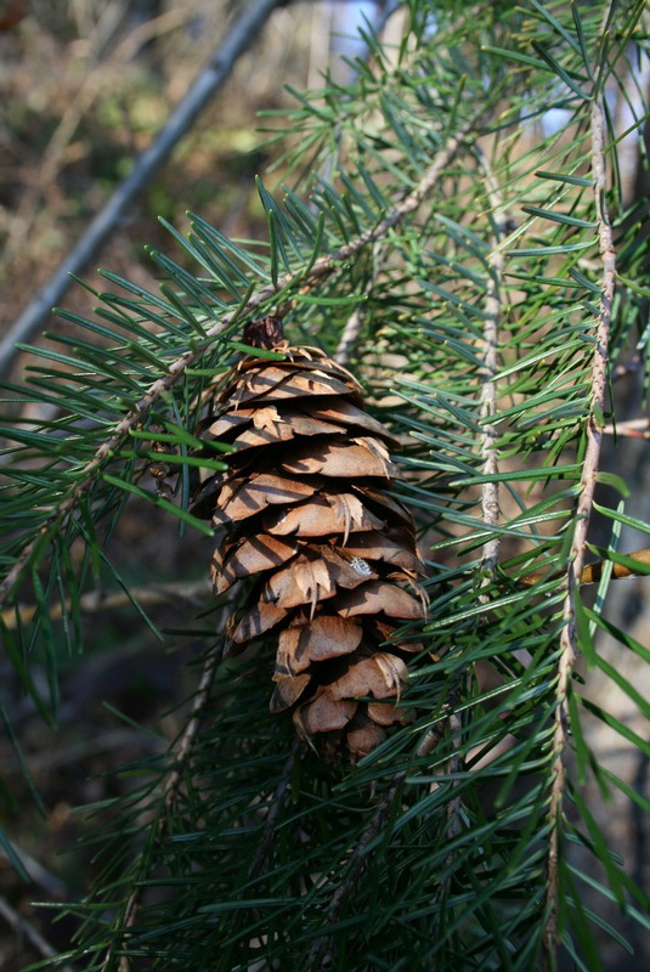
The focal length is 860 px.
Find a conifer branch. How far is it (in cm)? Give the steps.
Pixel: (581, 508)
Edges: (552, 967), (610, 5)
Size in pixels = √((610 - 552)² + (967 - 5)²) = 964 px
Real size ≈ 15.8 cm
Depth = focal length · real size / size in pixels = 860 · 15.8 / 964 = 14.1 cm
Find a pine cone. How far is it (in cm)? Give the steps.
Pixel: (315, 542)
Edges: (278, 345), (359, 753)
Size in pixels = √((359 - 278)² + (753 - 345)²) = 416 px
Real size ≈ 7.7 cm
Depth = focal length · real size / size in pixels = 860 · 7.7 / 416 = 15.9 cm
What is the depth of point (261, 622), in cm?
15.5
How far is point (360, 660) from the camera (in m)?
0.156
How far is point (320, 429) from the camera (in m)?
0.159
